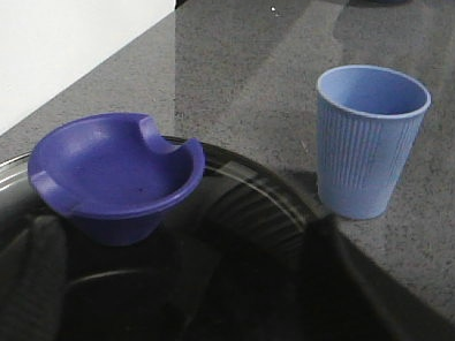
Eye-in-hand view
TCP to the blue cup @ 374,148 along tool axis: 27.4 centimeters
the blue cup @ 374,148 horizontal side vs hand: right
